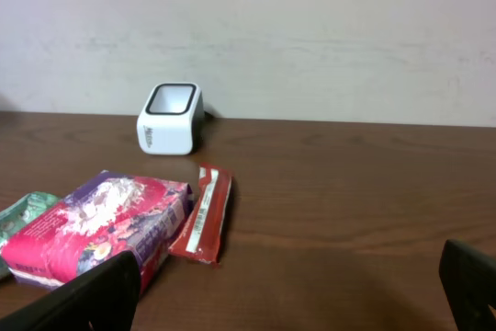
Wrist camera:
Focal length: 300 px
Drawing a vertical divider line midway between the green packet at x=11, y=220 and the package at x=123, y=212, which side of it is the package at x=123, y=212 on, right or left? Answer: Right
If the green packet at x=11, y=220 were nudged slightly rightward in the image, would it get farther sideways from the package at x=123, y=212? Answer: No
